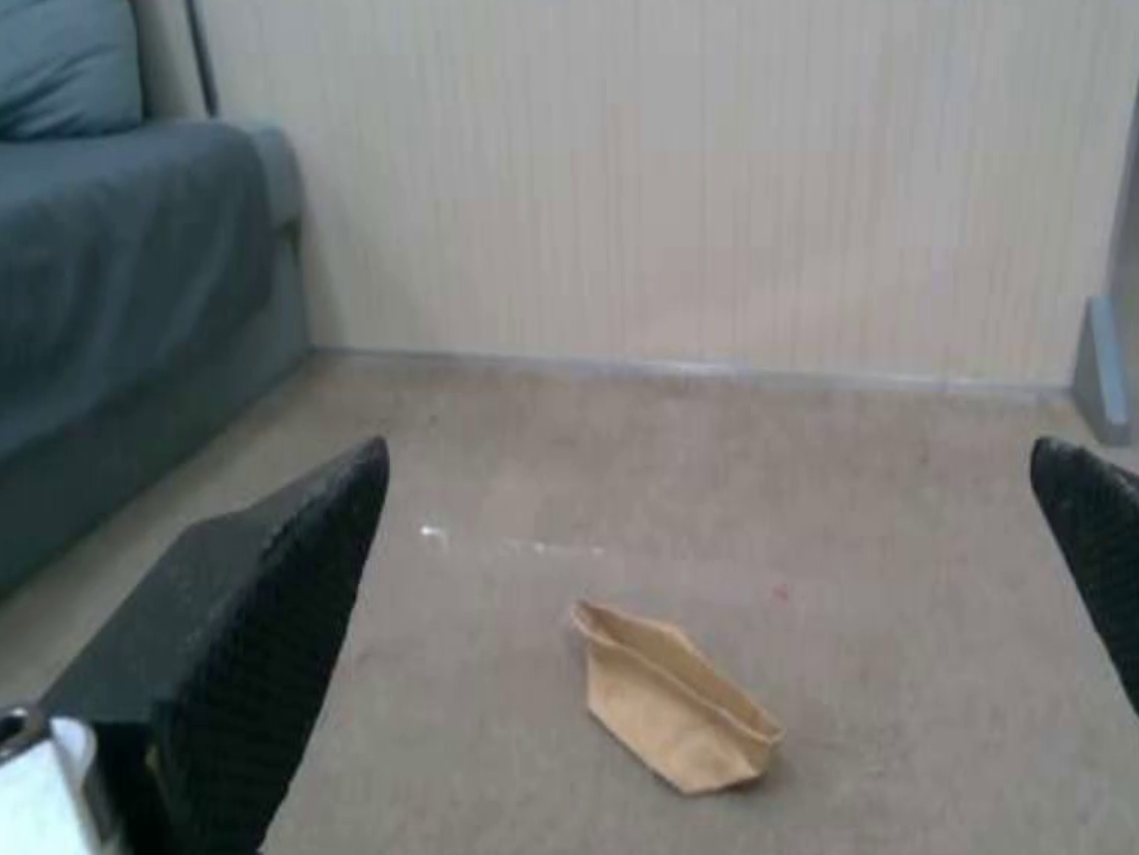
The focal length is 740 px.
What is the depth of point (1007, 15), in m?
0.899
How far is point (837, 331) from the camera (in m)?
1.091
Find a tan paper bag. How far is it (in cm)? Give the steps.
Pixel: (689, 724)
Endpoints: (572, 610), (748, 780)
Span in the image = √((748 − 572)² + (780 − 610)²) = 245 px
Real span ≈ 20.7 cm
Distance from the camera = focal length × real span ÷ span in the image = 740 × 20.7 ÷ 245 = 62.5 cm
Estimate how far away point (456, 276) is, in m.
1.177
